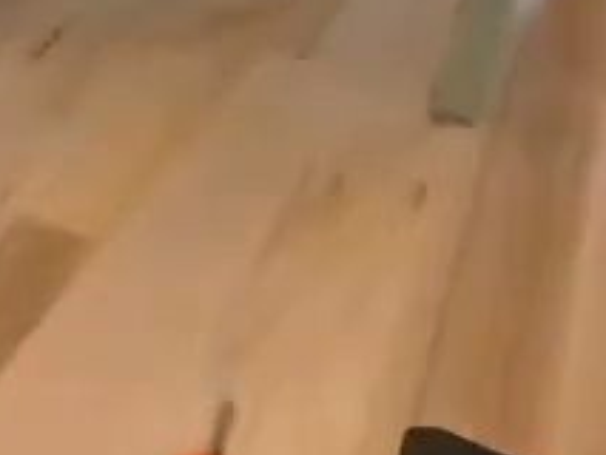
<question>Guess how far pixel <553, 263> is from the lens.</question>
<answer>0.301 m</answer>
<question>Guess how far pixel <334, 254> is from the lens.</question>
<answer>0.289 m</answer>
<question>Guess how far pixel <596, 86> is from the lens.</question>
<answer>0.402 m</answer>
<question>Guess how far pixel <132, 282> is from the lens.</question>
<answer>0.263 m</answer>
